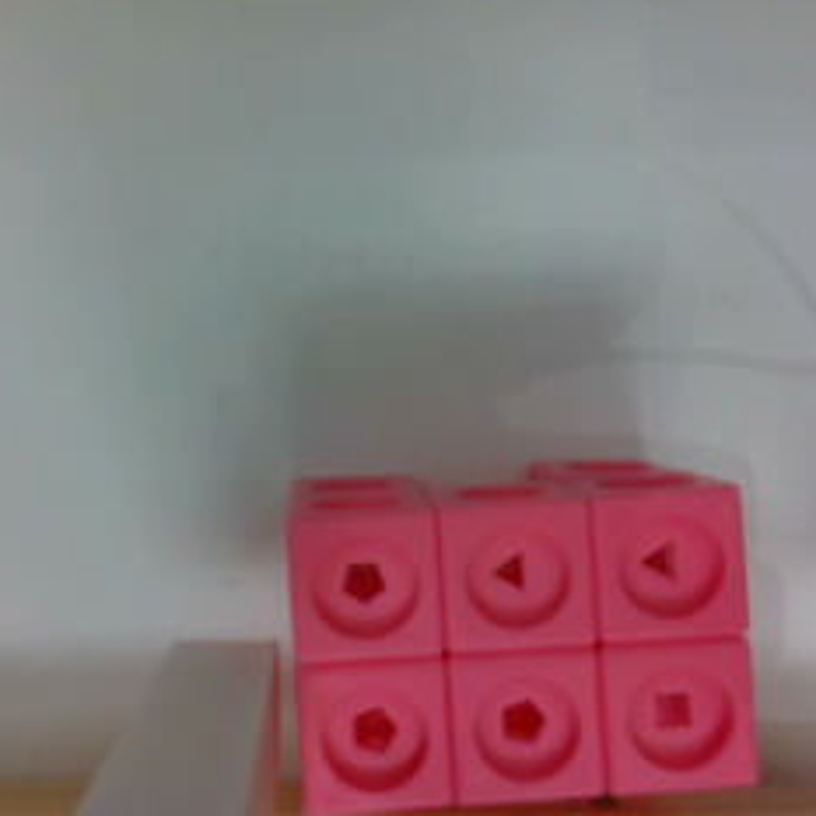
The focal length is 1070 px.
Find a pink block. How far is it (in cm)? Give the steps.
Position in the image: (677, 702)
Endpoints: (603, 722), (750, 711)
Apparent size = √((750 − 603)² + (722 − 711)²) = 147 px
True size ≈ 1.9 cm
Distance = focal length × true size / apparent size = 1070 × 1.9 / 147 = 13.8 cm
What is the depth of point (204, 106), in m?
0.171
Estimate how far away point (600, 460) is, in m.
0.174
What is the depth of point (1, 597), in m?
0.174
